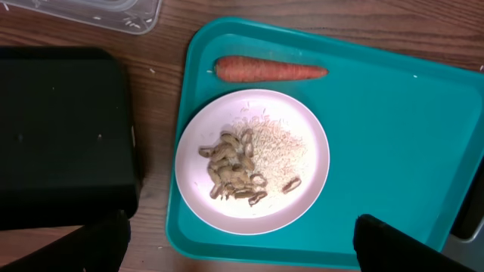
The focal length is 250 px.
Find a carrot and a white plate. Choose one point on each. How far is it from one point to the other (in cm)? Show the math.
Carrot: at (237, 68), depth ≈ 26.5 cm
White plate: at (249, 103), depth ≈ 28.6 cm
Gap across the image ≈ 3.7 cm
Depth gap = 28.6 − 26.5 = 2.1 cm
Total distance = √(gap across the image² + depth gap²) = √(3.7² + 2.1²) = 4.3 cm
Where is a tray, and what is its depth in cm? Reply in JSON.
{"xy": [394, 103], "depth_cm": 31.8}
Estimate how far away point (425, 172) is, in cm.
35.1
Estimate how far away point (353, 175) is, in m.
0.339
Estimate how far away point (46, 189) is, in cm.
29.2
